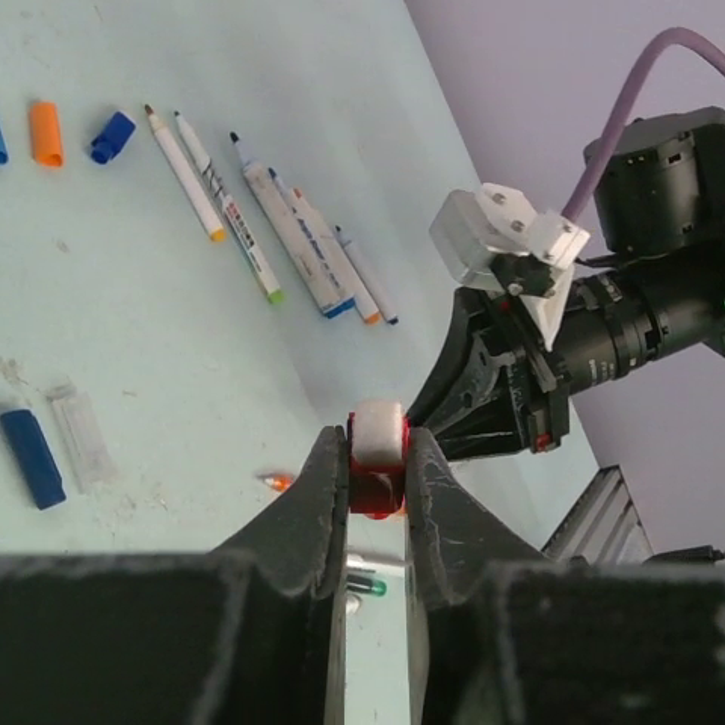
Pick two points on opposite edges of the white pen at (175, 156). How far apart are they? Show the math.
Actual size: about 8.8 cm
Opposite edges: (148, 105), (220, 239)
Size in the image = sqrt((220 - 148)^2 + (239 - 105)^2) = 152 px
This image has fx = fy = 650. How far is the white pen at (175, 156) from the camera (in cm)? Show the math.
Distance = focal length * actual size / size in the image = 650 * 8.8 / 152 = 37.6 cm
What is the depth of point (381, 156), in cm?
59.6
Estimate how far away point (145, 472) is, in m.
0.307
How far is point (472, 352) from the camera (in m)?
0.341
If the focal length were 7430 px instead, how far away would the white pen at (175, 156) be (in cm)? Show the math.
Distance = focal length * actual size / size in the image = 7430 * 8.8 / 152 = 430.2 cm
